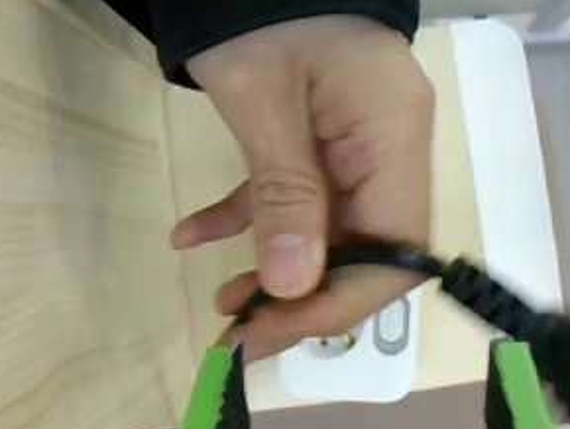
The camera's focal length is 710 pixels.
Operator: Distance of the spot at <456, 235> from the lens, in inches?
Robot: About 15.0 in.
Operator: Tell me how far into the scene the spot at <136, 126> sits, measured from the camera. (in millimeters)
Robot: I'd say 330 mm.
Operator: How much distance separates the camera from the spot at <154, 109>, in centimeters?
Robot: It's 37.0 cm away.
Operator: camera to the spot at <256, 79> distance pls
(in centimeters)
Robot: It's roughly 20.9 cm from the lens.
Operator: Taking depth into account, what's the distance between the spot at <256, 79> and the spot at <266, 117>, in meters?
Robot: roughly 0.012 m
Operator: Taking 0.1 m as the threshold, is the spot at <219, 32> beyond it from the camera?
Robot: yes
